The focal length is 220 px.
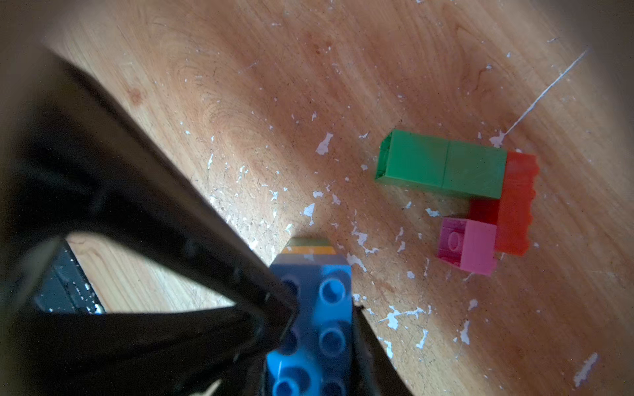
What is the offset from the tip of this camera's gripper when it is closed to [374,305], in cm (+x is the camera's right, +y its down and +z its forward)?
(5.0, 3.1, 8.0)

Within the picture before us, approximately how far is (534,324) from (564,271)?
0.044 meters

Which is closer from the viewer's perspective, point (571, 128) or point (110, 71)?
point (571, 128)

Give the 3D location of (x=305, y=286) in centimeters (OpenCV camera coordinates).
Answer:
(-0.2, 3.1, 8.1)

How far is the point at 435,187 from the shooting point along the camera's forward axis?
0.151 metres

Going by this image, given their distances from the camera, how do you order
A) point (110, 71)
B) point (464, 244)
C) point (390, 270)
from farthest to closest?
point (110, 71)
point (390, 270)
point (464, 244)

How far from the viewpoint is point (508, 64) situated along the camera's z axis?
182mm

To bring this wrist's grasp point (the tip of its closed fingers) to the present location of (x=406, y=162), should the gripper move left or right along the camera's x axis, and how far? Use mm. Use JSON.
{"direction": "right", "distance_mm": 64}

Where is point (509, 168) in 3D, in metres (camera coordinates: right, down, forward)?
(0.133, -0.016, 0.149)

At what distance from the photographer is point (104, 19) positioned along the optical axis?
0.665 ft

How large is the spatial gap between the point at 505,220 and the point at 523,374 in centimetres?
11.6

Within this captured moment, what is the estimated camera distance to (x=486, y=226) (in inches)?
5.75

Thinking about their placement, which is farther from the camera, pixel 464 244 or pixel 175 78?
pixel 175 78

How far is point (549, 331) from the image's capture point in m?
0.168

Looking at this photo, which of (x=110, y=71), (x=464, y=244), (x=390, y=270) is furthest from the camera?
(x=110, y=71)

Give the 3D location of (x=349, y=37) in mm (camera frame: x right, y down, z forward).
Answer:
(33, -125, 190)

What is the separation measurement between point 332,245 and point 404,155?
0.082 metres

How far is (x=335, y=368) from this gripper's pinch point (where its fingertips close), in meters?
0.020

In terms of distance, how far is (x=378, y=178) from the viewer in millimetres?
172

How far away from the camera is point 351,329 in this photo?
0.262ft

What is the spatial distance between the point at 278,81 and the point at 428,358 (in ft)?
0.787

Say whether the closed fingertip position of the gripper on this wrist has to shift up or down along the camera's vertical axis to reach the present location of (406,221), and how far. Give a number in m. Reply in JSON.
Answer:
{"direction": "up", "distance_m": 0.030}

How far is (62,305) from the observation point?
7.38 inches

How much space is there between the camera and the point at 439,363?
6.69 inches

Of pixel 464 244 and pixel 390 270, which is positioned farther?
pixel 390 270

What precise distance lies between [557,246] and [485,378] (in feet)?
0.359

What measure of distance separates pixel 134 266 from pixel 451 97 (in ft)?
0.972
